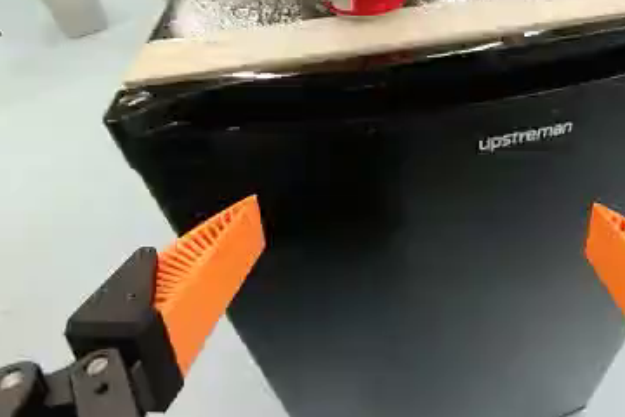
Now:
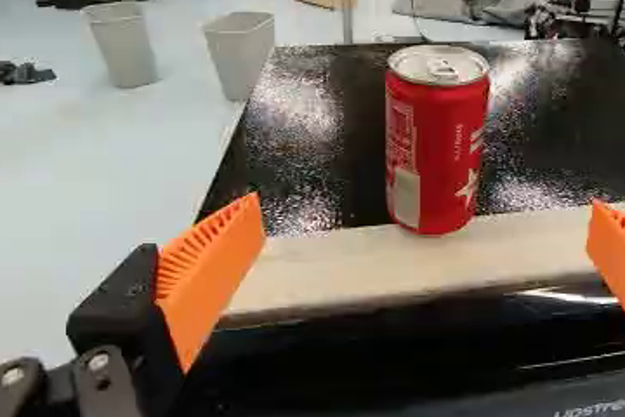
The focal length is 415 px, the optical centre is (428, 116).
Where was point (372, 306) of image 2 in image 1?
[321, 64]
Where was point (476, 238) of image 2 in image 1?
[410, 19]
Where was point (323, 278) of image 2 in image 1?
[278, 50]
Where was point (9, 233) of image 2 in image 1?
out of view
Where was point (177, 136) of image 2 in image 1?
hidden
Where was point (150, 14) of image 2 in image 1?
out of view
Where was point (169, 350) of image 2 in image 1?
on the gripper
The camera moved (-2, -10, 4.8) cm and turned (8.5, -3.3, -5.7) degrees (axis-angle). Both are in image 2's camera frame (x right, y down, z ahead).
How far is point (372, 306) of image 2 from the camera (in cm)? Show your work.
Same point in image 1: (321, 64)
Lens distortion: small
Corrected for the turn = (321, 64) rotated by (-8.5, 3.3, 5.7) degrees = (350, 117)
Disparity in y = 117 − 306 = -189 px
Pixels from centre = 117 − 116 = 1 px
Depth = (focal length × move down − pixels from centre × move ahead) / disparity = (415 × (-10) − 1 × 4.8) / (-189) = (-4150 − 4.8) / (-189) = -4154.8 / (-189) = 22.0 cm
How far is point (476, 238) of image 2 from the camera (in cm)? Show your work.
Same point in image 1: (410, 19)
Lens distortion: small
Corrected for the turn = (410, 19) rotated by (-8.5, 3.3, 5.7) degrees = (441, 82)
Disparity in y = 82 − 238 = -156 px
Pixels from centre = 82 − 116 = -34 px
Depth = (focal length × move down − pixels from centre × move ahead) / disparity = (415 × (-10) − (-34) × 4.8) / (-156) = (-4150 − (-163.2)) / (-156) = -3986.8 / (-156) = 25.6 cm
